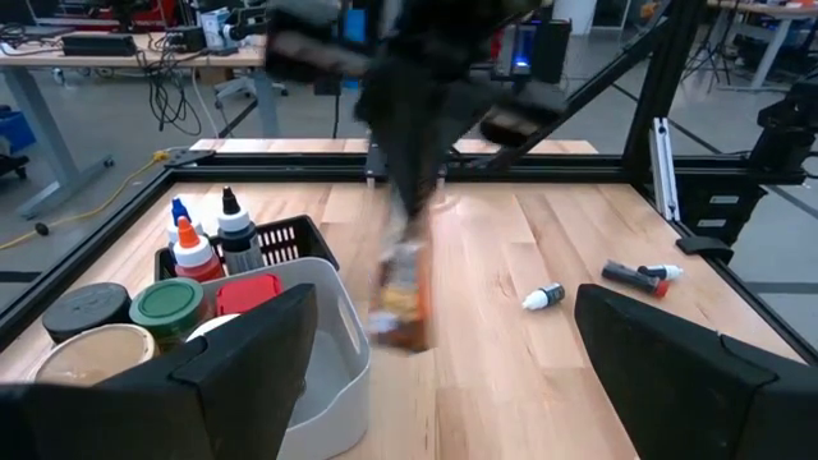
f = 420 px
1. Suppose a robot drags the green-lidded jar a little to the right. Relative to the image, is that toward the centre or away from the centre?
toward the centre
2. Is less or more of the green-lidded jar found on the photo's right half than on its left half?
less
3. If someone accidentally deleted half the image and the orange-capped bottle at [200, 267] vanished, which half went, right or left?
left
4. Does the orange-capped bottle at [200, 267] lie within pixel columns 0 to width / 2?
yes
